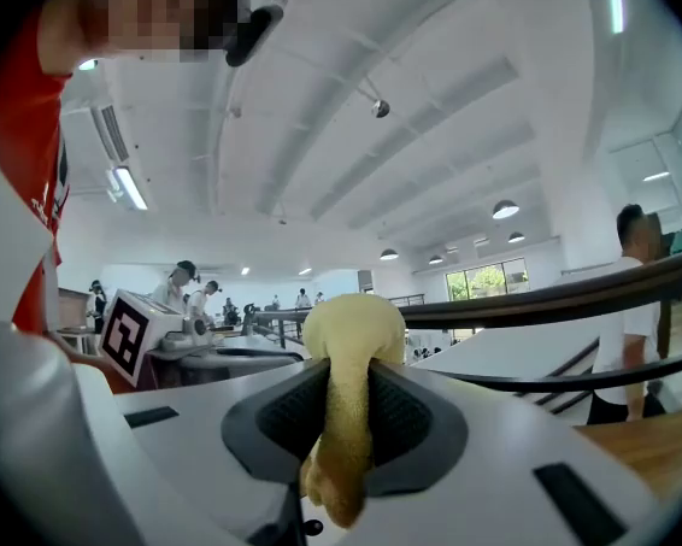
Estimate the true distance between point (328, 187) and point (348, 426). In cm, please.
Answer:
About 465.8 cm
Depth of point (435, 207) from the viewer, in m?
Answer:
About 4.850 m
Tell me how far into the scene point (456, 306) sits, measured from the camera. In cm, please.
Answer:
About 43.8 cm
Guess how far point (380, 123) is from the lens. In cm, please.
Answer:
About 245.9 cm
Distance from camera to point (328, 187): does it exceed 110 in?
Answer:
Yes
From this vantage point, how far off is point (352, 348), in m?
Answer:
About 0.103 m
